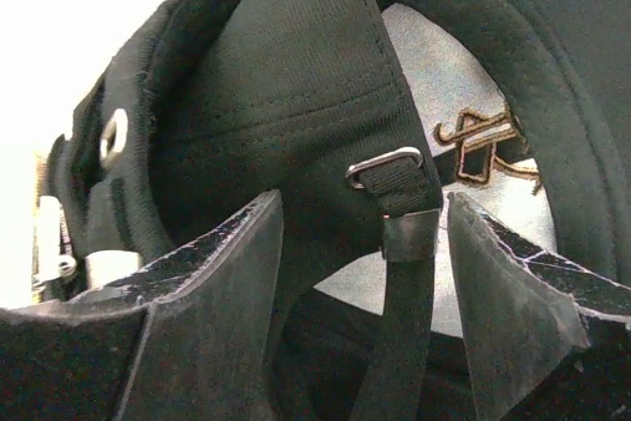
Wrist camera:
To line the gripper up with the black hat, it needs to move 5 cm right.
Along the gripper's pointing direction, the black hat lies ahead of the fingertips by 5 cm.
